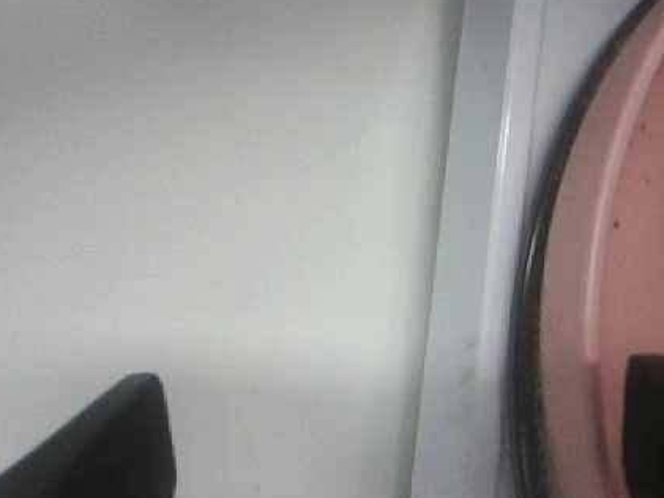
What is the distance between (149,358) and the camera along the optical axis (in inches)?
7.83

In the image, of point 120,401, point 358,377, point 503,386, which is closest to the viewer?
point 120,401

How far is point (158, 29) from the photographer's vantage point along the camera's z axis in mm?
197

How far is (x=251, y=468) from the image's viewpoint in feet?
0.68

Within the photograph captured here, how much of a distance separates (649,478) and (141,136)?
13.9 centimetres

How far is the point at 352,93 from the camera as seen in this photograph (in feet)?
0.70

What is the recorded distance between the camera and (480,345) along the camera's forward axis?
0.589 ft

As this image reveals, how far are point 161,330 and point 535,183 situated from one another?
9.8 cm

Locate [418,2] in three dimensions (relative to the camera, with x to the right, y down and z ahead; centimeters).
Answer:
(2.4, -6.9, 21.8)

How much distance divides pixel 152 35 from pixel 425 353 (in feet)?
0.36

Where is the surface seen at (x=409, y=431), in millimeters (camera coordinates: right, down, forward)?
(21, 50, 219)

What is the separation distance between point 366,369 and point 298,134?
66mm

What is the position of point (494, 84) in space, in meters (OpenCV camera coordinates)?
(0.039, -0.040, 0.187)

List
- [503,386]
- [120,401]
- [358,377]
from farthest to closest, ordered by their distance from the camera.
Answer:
[358,377] > [503,386] > [120,401]

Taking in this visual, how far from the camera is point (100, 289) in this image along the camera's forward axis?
0.639 ft

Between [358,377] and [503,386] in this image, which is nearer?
[503,386]

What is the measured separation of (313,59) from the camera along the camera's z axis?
8.24 inches

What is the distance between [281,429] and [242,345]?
24 mm

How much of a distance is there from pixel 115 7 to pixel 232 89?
0.03m

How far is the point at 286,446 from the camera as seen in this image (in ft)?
0.69

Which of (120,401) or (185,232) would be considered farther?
(185,232)

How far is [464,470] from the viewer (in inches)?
7.03
